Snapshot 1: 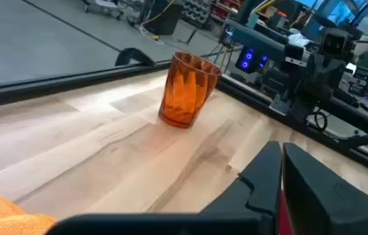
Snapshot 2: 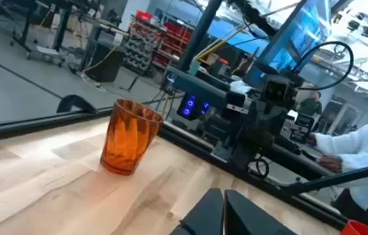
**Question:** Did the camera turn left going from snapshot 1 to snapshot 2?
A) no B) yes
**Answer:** A)

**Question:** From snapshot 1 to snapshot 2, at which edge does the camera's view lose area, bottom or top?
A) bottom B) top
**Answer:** A)

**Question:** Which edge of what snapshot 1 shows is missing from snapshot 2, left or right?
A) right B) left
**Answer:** B)

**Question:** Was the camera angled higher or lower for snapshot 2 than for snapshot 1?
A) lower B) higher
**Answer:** B)

